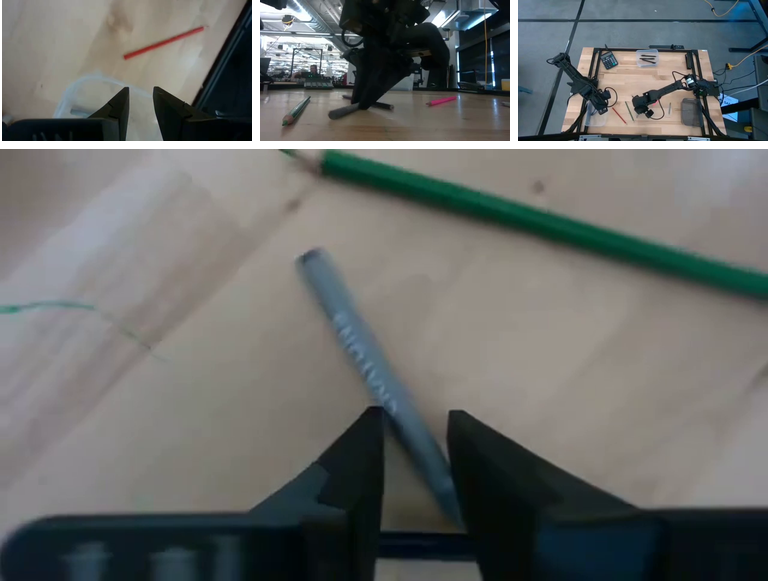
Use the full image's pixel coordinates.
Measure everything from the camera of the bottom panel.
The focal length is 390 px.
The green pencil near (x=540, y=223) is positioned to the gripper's right.
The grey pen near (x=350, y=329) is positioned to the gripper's left.
